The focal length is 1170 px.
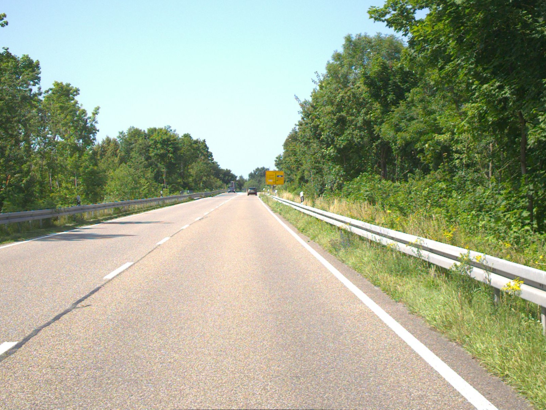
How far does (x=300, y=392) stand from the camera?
341 inches

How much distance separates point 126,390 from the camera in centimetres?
866

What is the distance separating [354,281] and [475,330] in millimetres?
7443

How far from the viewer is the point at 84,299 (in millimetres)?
15349

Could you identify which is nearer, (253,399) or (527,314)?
(253,399)

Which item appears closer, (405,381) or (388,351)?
(405,381)

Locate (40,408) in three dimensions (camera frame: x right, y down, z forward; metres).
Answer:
(-1.60, 1.38, 8.02)

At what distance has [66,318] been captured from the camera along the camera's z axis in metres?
13.3

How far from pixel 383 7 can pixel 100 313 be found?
52.2 feet

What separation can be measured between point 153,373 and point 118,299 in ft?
19.8

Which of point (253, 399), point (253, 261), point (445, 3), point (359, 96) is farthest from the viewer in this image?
point (359, 96)

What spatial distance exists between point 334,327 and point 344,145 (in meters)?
60.3

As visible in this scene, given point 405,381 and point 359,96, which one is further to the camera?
point 359,96

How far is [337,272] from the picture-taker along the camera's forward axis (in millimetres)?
20478

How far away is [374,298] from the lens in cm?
1567

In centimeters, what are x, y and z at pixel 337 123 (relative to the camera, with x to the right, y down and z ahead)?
(392, -492, 7098)

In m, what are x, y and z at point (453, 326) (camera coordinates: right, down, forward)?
(1.80, 1.20, 11.72)

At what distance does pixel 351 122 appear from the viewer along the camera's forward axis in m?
65.4

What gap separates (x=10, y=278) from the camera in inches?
747

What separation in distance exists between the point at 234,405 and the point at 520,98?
19.0 metres

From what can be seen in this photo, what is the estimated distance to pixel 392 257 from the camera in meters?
18.6

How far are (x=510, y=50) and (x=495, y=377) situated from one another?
16.4 meters

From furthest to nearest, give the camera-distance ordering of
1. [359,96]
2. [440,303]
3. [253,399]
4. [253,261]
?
[359,96] → [253,261] → [440,303] → [253,399]
